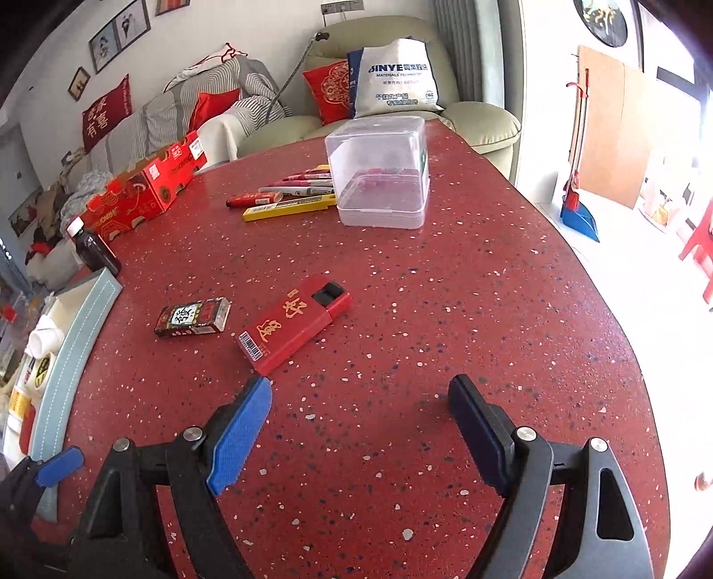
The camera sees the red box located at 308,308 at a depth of six inches.
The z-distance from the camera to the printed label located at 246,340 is six inches.
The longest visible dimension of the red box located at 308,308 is three inches.
